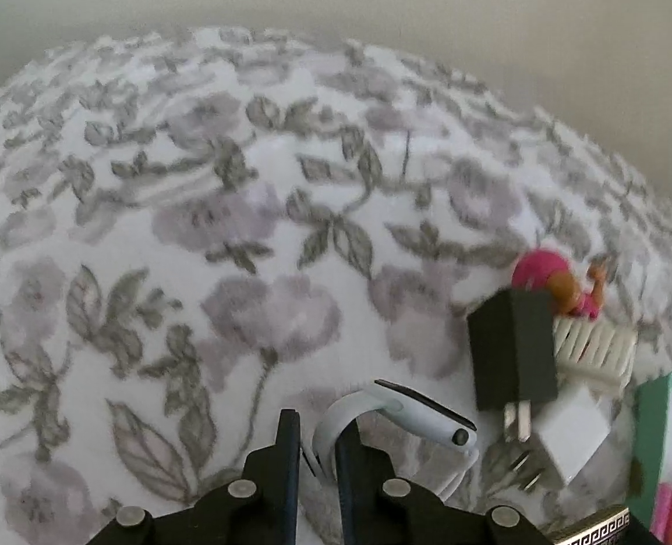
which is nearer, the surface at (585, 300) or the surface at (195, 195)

the surface at (585, 300)

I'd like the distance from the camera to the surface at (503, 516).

5.9 cm

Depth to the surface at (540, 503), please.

13.3 cm

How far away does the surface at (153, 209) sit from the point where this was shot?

19.3 cm

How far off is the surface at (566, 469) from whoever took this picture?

12.1 cm

